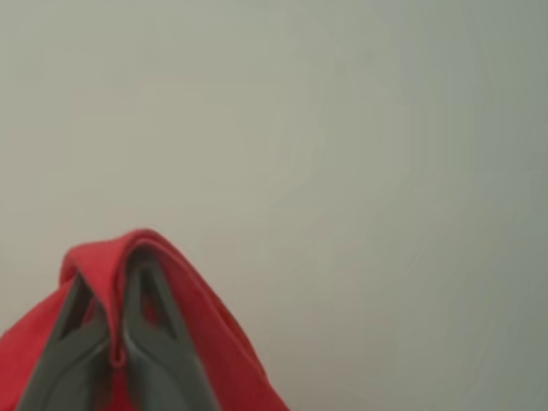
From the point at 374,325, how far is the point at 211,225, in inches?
5.3 in
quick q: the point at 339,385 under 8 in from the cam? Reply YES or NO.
NO
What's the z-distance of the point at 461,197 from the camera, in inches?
14.6 in
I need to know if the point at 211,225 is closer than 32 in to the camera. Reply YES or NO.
YES
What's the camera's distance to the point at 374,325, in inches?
15.2 in
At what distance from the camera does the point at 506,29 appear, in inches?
14.0 in
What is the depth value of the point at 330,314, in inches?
15.1 in
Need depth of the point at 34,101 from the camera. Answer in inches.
14.0 in
